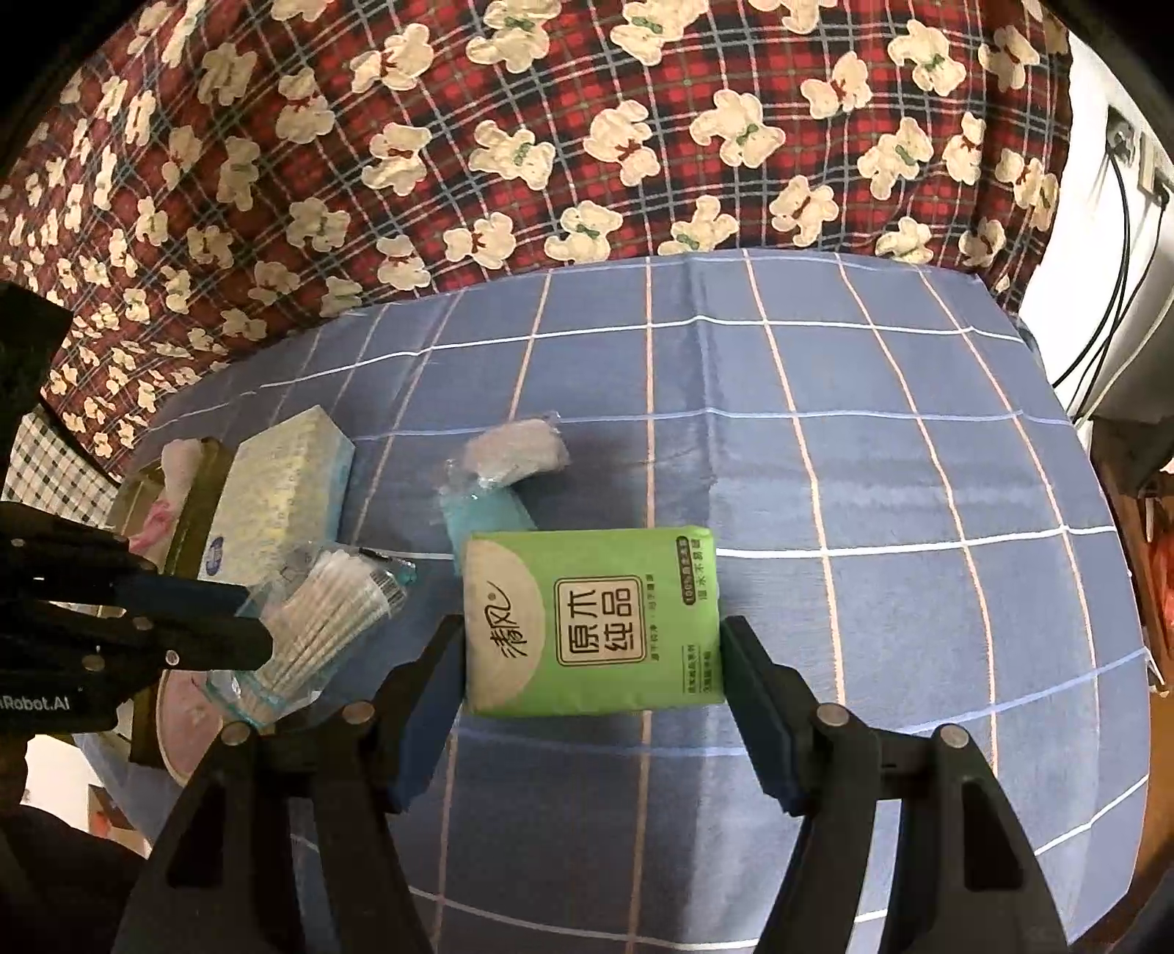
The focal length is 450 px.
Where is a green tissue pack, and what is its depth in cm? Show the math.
Location: (577, 621)
Endpoints: (466, 625), (718, 618)
Span in pixels = sqrt((718 - 466)**2 + (625 - 618)**2) = 252 px
Actual span ~ 6.4 cm
Distance from the camera = focal length * actual span / span in pixels = 450 * 6.4 / 252 = 11.4 cm
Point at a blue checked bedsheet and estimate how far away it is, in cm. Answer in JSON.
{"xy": [890, 478], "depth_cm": 21.7}
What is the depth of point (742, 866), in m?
0.137
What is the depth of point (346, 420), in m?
0.330
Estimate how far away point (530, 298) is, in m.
0.365
